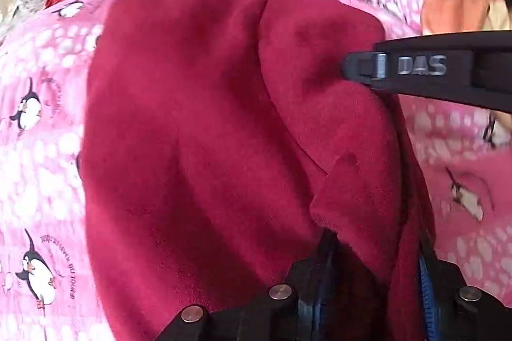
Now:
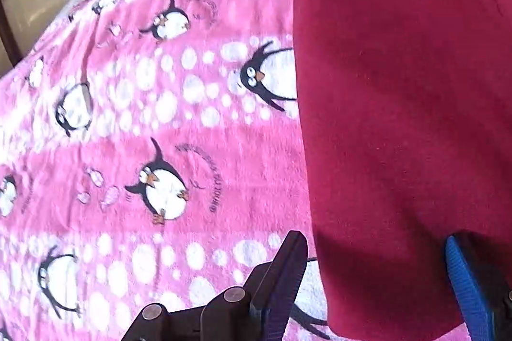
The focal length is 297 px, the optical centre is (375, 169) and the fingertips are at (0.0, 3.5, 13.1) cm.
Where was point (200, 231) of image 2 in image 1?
[67, 315]
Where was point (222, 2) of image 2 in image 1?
[66, 83]
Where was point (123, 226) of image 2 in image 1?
[20, 308]
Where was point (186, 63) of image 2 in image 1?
[37, 157]
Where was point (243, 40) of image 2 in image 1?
[74, 130]
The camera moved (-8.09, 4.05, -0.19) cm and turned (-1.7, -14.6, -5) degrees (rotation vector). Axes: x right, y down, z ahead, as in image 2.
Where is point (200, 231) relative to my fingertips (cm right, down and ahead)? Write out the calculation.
Same point in image 1: (67, 315)
Lens distortion: too large to triangulate
Estimated depth ≈ 14.4 cm
Right of the camera ≈ -9.8 cm
Down from the camera ≈ 3.5 cm
From the fingertips = (right, down, depth) - fingertips = (-9.8, 3.5, 14.4) - (0.0, 3.5, 13.1) = (-9.8, 0.0, 1.3) cm
Between the fingers? no
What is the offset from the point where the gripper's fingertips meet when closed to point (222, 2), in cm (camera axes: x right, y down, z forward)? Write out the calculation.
Same point in image 1: (66, 83)
Lens distortion: too large to triangulate
Estimated depth ≈ 20.8 cm
Right of the camera ≈ -13.6 cm
Down from the camera ≈ -14.9 cm
From the fingertips = (right, down, depth) - fingertips = (-13.6, -14.9, 20.8) - (0.0, 3.5, 13.1) = (-13.6, -18.4, 7.7) cm
Between the fingers? no
